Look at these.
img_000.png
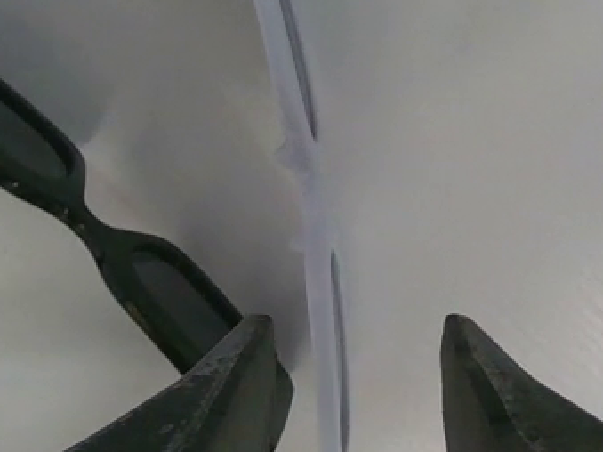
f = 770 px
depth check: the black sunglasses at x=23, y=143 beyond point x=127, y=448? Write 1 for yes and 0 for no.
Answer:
1
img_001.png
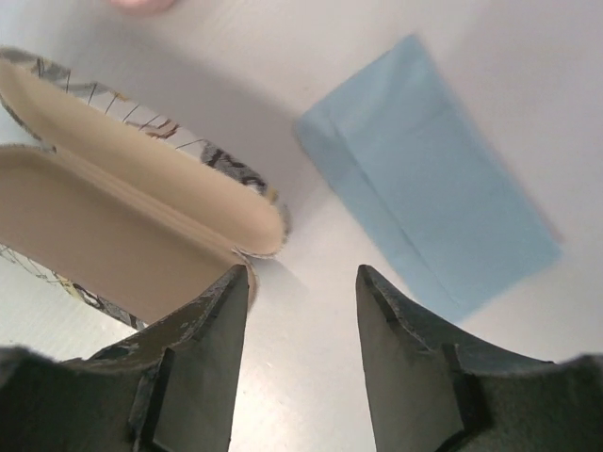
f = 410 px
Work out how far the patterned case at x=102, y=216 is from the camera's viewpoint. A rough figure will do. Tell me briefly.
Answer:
Close to 21 centimeters.
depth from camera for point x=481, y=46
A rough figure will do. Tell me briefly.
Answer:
About 21 centimeters.
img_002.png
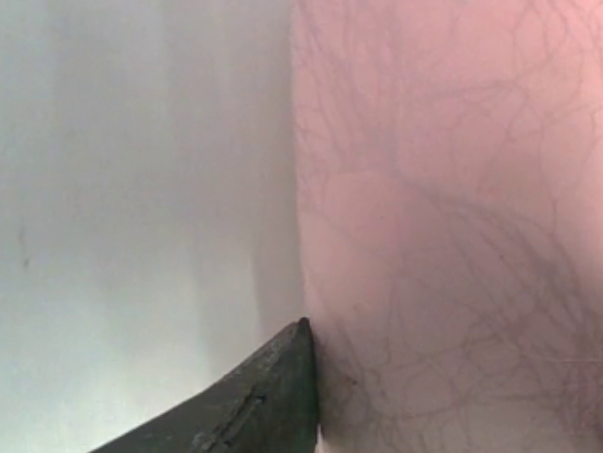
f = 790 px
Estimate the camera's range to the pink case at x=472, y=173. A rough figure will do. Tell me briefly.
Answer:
About 12 centimeters.
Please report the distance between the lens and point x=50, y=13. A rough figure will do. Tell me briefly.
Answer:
Looks like 15 centimeters.
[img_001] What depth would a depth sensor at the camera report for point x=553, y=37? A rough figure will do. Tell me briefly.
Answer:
Close to 20 centimeters.
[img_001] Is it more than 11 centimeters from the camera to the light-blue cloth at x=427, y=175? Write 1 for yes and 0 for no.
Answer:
1
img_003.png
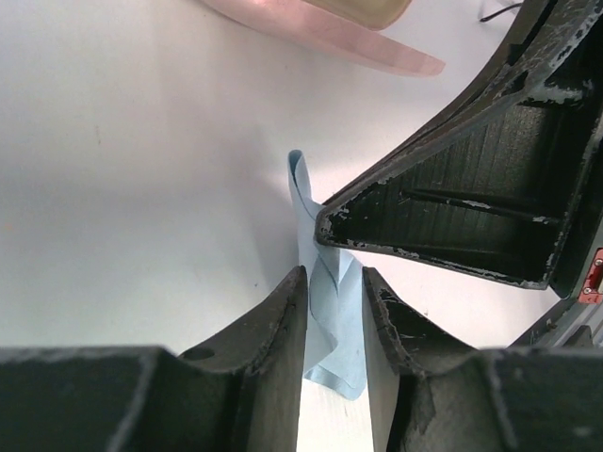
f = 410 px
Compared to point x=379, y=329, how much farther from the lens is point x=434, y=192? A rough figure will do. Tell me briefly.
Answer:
It's 4 centimeters farther away.
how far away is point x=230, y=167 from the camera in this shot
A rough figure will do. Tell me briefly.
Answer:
Estimated at 19 centimeters.
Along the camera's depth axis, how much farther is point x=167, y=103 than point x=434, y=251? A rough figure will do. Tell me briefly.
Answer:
I'd say 3 centimeters.
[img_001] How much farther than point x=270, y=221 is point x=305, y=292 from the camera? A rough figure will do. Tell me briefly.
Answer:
That's about 4 centimeters.
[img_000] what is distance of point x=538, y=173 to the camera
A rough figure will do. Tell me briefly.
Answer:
Depth: 20 centimeters.
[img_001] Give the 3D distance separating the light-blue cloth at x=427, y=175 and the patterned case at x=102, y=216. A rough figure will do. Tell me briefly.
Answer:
About 17 centimeters.
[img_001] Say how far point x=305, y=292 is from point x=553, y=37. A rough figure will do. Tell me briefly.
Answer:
18 centimeters or so.
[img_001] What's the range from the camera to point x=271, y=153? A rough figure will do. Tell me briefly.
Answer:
22 centimeters or so.
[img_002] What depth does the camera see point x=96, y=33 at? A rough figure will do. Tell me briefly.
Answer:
Approximately 16 centimeters.
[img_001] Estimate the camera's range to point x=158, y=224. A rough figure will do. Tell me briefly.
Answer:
Maybe 22 centimeters.
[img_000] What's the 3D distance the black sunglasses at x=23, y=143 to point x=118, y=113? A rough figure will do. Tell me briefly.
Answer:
It comes to 3 centimeters.
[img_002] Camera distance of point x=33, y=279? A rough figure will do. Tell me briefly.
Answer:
It's 16 centimeters away.
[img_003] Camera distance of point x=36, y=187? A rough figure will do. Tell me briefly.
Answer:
Estimated at 14 centimeters.
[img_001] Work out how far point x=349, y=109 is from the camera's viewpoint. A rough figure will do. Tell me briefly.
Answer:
About 21 centimeters.
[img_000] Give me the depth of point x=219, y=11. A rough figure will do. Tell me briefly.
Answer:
20 centimeters, roughly.
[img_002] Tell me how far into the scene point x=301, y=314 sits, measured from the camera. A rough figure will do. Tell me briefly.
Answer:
Roughly 18 centimeters.
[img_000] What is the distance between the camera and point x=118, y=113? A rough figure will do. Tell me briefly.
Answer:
About 21 centimeters.
